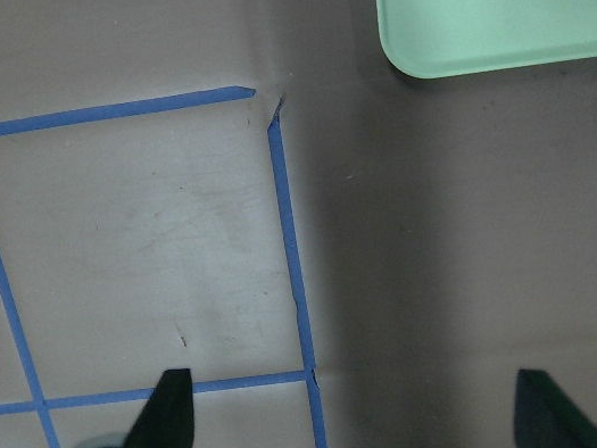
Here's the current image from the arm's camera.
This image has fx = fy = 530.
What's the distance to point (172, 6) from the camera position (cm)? 38 centimetres
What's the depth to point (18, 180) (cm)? 41 centimetres
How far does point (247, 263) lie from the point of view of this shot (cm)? 43 centimetres
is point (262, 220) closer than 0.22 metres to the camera no
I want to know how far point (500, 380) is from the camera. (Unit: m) 0.45 metres
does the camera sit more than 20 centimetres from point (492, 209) yes
